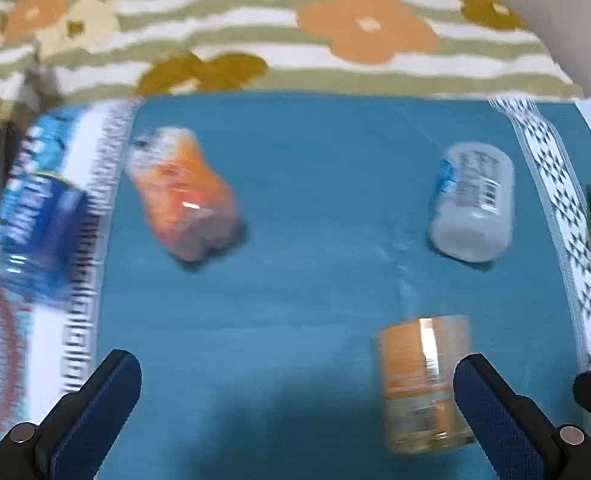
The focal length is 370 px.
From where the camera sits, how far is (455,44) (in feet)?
2.167

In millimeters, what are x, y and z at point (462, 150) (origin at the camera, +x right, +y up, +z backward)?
(126, 68, -256)

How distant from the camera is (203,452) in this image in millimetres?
211

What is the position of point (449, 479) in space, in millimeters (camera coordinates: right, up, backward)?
(108, -168, -204)

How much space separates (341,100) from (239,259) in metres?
0.184

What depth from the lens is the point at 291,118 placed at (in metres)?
0.325

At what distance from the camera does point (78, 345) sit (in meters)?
0.235

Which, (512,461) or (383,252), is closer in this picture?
(512,461)

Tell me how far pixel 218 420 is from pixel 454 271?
0.672 ft

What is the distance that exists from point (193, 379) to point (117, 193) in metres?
0.166

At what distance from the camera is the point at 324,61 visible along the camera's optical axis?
2.039 ft

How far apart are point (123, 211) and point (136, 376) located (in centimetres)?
21.0

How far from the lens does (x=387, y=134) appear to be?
32.1 cm

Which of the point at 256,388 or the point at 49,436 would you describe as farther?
the point at 256,388

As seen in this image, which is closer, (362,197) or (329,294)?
(329,294)

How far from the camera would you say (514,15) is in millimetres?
727

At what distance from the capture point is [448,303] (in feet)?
0.849

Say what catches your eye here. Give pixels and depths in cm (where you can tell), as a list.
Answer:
- orange-labelled clear cup (424, 383)
- teal cloth (314, 253): 27.2 cm
- frosted white bottle (474, 202): 22.8 cm
- orange bottle (188, 199): 22.1 cm
- blue bottle (40, 226): 21.2 cm
